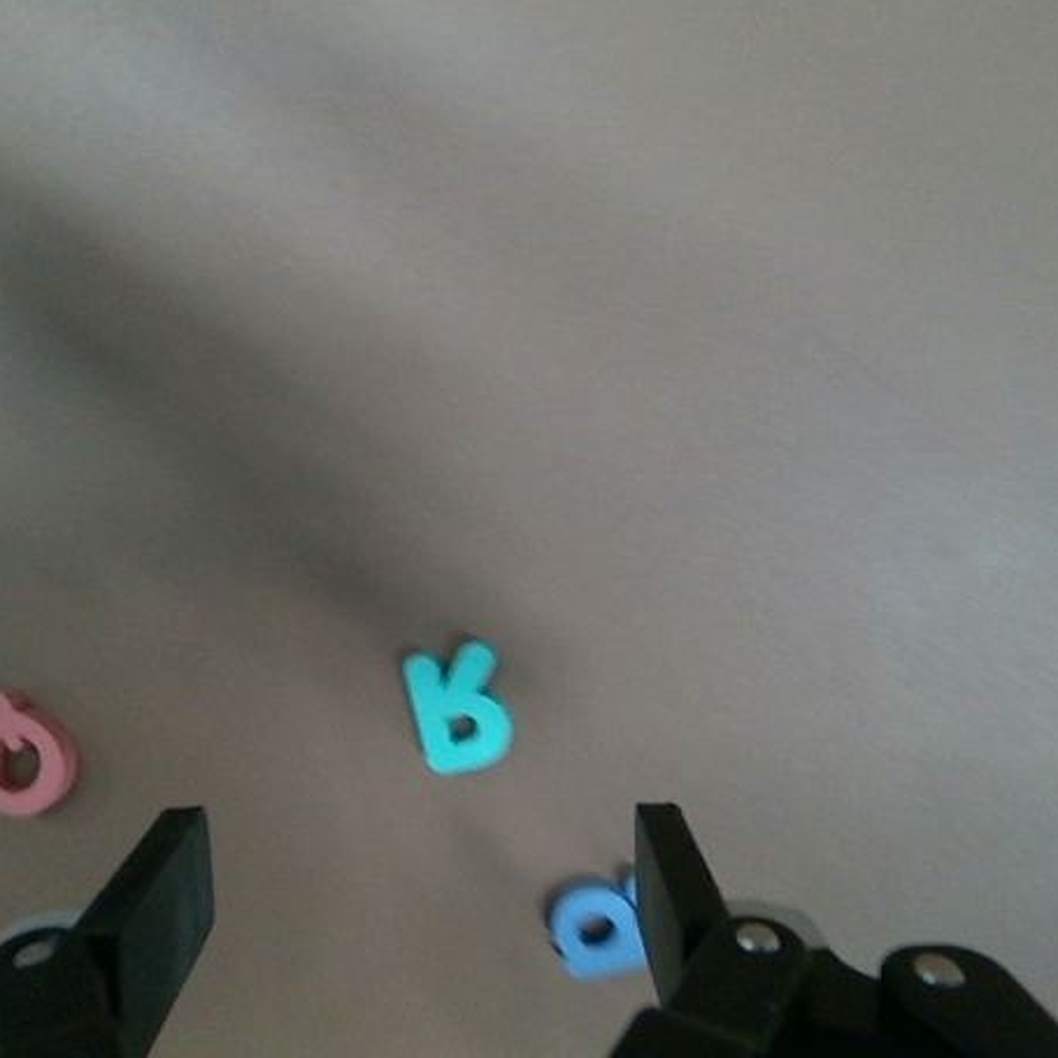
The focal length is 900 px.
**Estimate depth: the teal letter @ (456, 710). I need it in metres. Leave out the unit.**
0.255

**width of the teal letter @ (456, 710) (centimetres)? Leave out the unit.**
2.5

